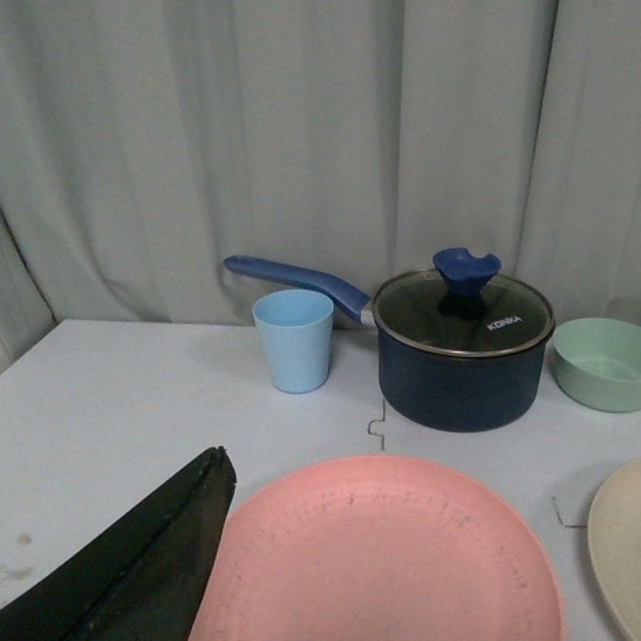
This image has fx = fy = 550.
(1) Right or left: which way to slide the gripper toward the beige plate seen at (627,575)?
1: right
2: left
Solution: 1
(2) what's the forward distance to the beige plate seen at (627,575) from the fingertips along the gripper's axis
1: 40.1 inches
2: 6.3 inches
3: 21.7 inches
4: 11.7 inches
Solution: 2
(3) vertical gripper-frame offset to the pink plate seen at (391,556)?
1: 10.0 inches down
2: 10.0 inches up
Solution: 1
